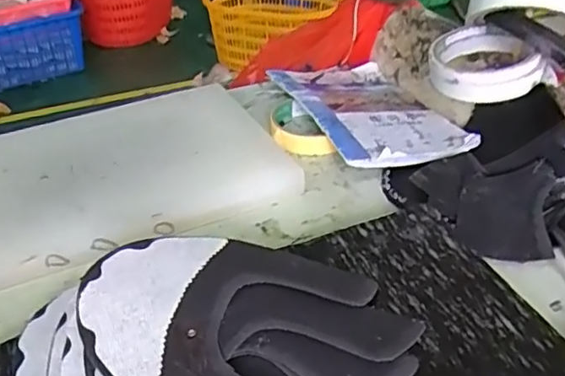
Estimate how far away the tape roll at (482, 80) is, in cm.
48.0
